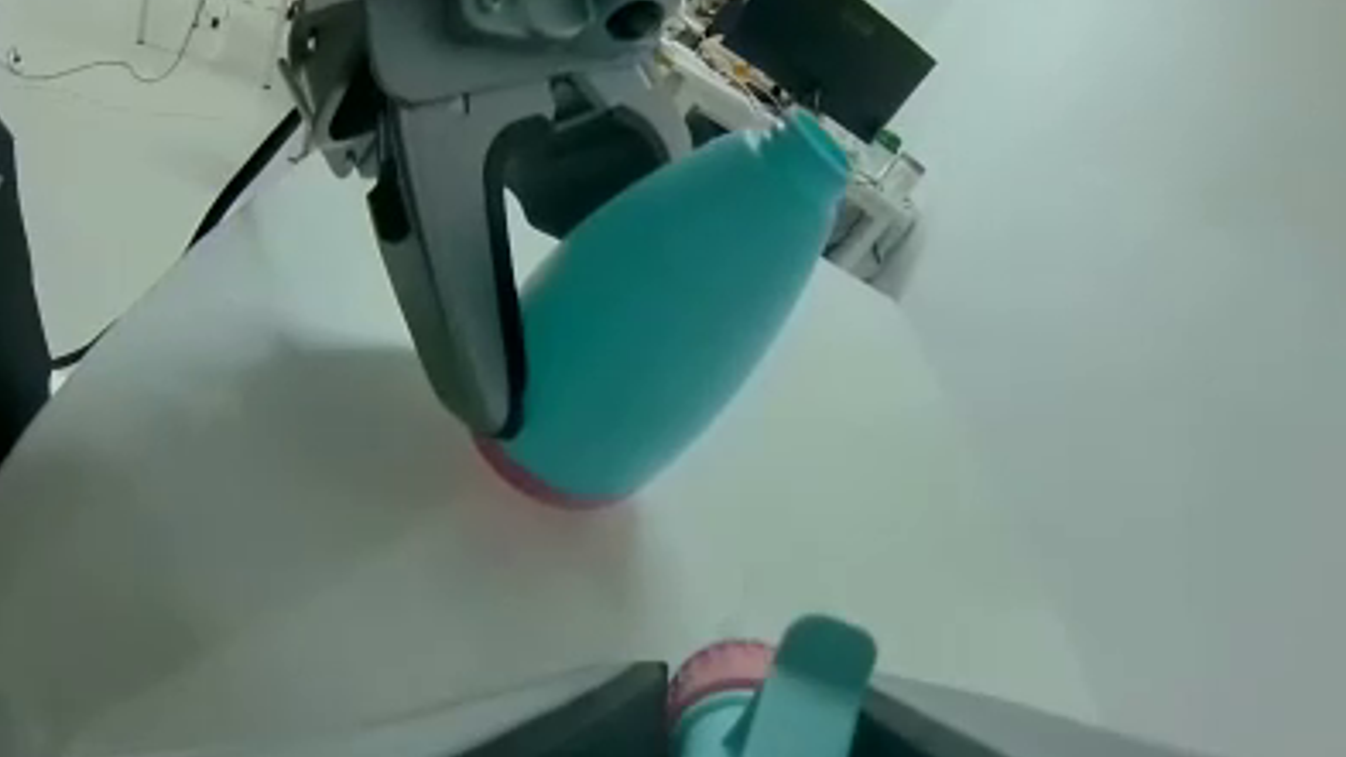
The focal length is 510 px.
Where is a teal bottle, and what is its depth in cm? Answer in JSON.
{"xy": [655, 309], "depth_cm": 13.2}
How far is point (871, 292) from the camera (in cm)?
67.6
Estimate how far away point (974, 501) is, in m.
0.445
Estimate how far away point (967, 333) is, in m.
1.418
